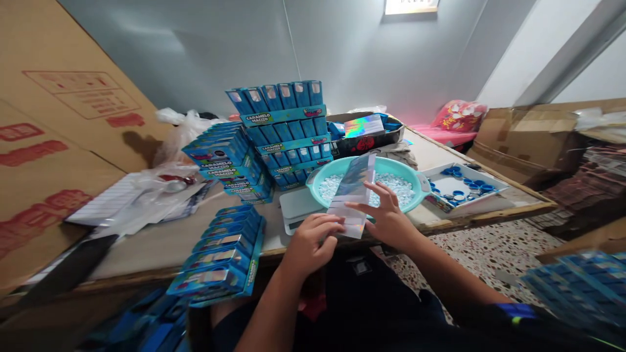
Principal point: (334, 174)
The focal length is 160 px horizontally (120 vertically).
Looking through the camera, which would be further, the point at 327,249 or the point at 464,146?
the point at 464,146

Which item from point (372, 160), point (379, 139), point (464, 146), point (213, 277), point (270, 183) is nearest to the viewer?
point (213, 277)

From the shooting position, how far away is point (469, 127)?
49.87 inches

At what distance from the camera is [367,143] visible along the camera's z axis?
0.62m

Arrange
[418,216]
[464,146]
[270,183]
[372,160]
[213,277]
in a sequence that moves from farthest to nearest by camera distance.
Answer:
[464,146] → [270,183] → [418,216] → [372,160] → [213,277]

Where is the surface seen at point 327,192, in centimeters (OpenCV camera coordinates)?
(-2.1, 6.9, 44.9)

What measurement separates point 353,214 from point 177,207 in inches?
23.22

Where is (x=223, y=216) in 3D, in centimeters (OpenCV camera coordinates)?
(-26.9, 13.4, 37.7)

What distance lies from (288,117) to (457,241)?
1.40 metres

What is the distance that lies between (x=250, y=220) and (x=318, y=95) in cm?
43.6

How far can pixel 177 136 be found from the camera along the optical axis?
673 mm

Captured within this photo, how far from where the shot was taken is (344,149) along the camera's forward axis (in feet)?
2.02

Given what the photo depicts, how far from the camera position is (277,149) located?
0.45 m

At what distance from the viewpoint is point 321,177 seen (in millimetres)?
493

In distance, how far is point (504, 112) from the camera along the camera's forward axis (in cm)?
102.3

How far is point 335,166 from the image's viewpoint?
53.9 centimetres

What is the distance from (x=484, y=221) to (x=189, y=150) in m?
0.72

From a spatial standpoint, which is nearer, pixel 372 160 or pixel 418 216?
pixel 372 160

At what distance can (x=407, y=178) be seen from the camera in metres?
0.47

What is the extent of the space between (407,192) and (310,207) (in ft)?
0.89

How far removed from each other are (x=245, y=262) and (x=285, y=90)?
489 mm

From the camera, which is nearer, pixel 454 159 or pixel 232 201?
pixel 232 201

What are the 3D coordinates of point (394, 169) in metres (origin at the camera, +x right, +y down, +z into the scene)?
(0.196, -0.021, 0.511)
